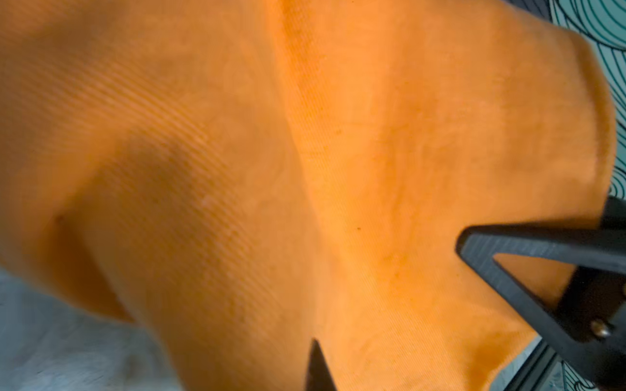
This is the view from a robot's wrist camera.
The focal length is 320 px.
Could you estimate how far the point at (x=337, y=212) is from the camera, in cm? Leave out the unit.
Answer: 15
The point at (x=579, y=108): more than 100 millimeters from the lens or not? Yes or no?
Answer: Yes
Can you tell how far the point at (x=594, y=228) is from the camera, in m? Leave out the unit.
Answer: 0.18
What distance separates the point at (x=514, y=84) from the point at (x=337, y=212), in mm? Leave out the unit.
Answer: 109
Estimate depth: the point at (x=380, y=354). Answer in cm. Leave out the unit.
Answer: 18
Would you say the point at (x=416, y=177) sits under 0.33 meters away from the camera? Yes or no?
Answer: Yes
